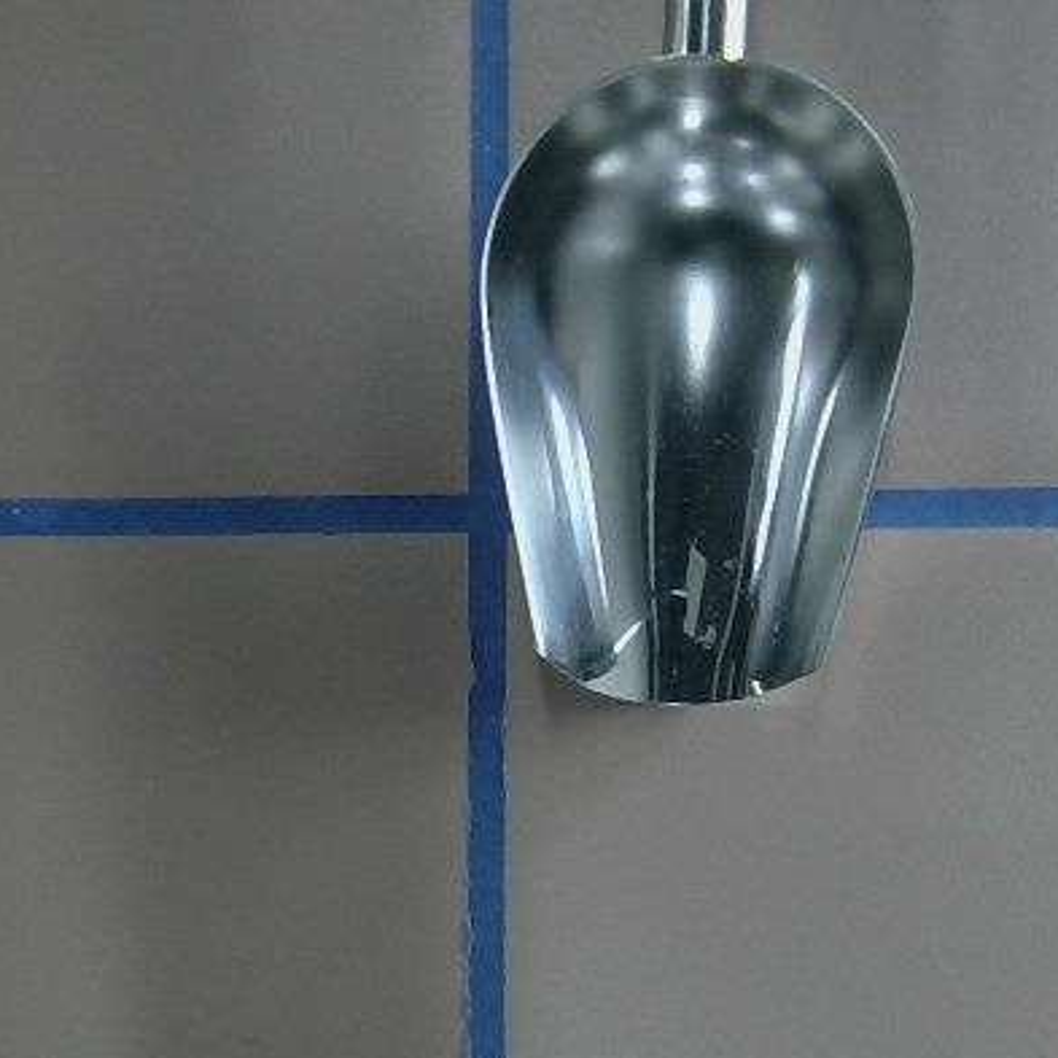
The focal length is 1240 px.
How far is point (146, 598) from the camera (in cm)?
33.2
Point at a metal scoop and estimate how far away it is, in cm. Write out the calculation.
Location: (703, 405)
Opposite edges: (480, 352), (903, 352)
Apparent span = 903 − 480 = 423 px
Real span ≈ 9.6 cm
Distance from the camera = focal length × real span ÷ apparent span = 1240 × 9.6 ÷ 423 = 28.1 cm
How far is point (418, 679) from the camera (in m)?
0.33
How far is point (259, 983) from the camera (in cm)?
33.1
